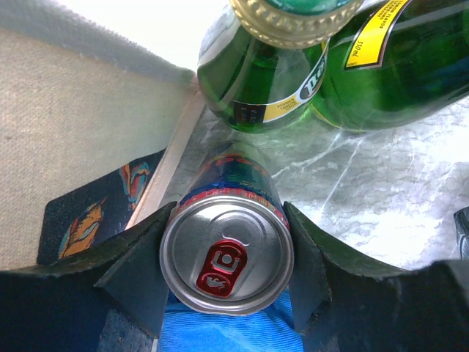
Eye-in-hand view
Q: Seen through the back of a slide of this image, which side holds the green bottle at pixel x=398, y=66, right or left?
A: left
Q: In a per-half count of items, which half's total, left or right, does the green bottle at pixel x=398, y=66 add to?
A: right
